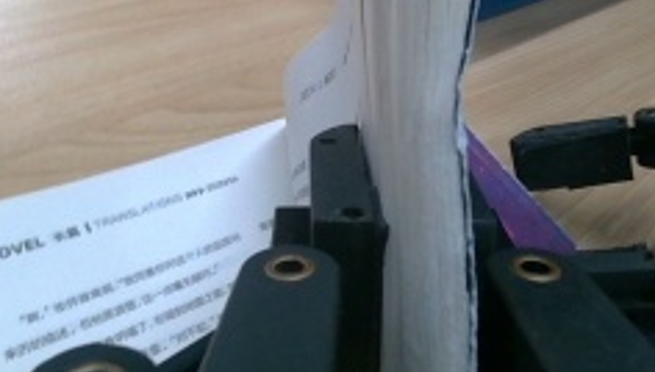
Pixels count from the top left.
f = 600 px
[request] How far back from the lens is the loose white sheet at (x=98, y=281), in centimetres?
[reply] roughly 16.2 centimetres
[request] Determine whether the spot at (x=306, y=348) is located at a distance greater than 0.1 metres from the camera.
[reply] no
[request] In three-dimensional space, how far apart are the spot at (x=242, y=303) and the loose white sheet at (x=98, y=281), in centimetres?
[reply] roughly 10.7 centimetres
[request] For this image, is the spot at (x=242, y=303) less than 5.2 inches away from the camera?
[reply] yes
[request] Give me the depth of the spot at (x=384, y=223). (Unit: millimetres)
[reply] roughly 83 millimetres
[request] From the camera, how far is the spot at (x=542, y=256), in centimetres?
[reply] roughly 7.7 centimetres
